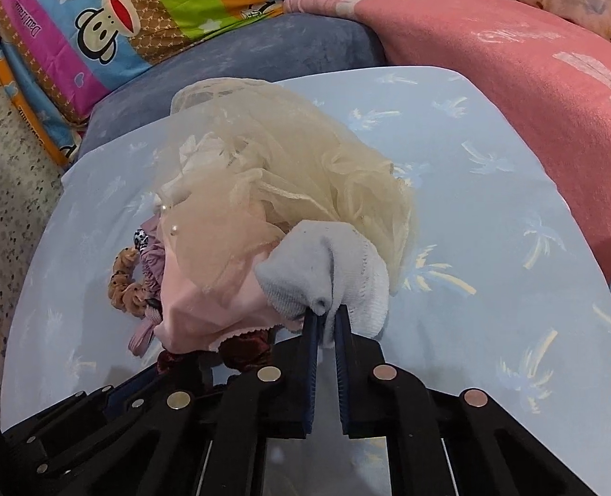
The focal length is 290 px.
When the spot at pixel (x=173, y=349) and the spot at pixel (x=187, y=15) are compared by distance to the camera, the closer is the spot at pixel (x=173, y=349).
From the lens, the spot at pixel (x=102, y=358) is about 18.5 centimeters away.
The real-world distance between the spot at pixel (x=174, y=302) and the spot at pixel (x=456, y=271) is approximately 15.9 centimeters.
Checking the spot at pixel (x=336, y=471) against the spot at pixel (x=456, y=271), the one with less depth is the spot at pixel (x=336, y=471).
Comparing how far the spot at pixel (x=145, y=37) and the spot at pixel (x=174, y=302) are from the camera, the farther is the spot at pixel (x=145, y=37).
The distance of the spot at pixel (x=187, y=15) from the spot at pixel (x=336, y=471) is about 96.8 centimeters.
